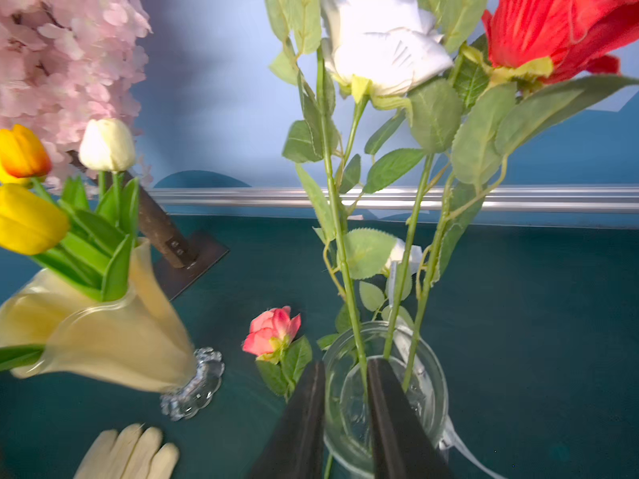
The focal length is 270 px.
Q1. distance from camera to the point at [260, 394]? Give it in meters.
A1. ~0.399 meters

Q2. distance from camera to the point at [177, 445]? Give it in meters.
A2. ~0.384 meters

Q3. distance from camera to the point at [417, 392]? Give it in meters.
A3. ~0.199 meters

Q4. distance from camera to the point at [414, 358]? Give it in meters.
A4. ~0.208 meters

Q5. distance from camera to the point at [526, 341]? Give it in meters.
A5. ~0.350 meters

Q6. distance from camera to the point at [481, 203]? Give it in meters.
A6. ~0.163 meters

